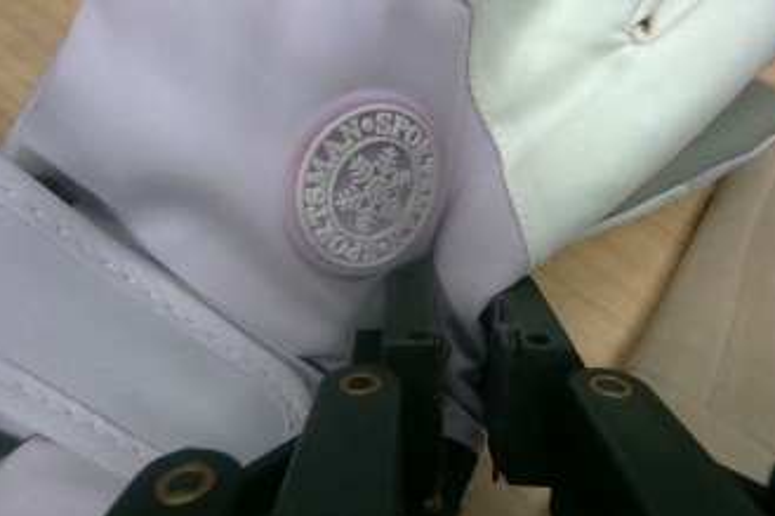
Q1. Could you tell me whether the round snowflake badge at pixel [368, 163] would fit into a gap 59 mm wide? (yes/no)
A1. Yes.

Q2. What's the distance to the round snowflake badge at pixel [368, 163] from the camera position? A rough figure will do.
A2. Looks like 4 in.

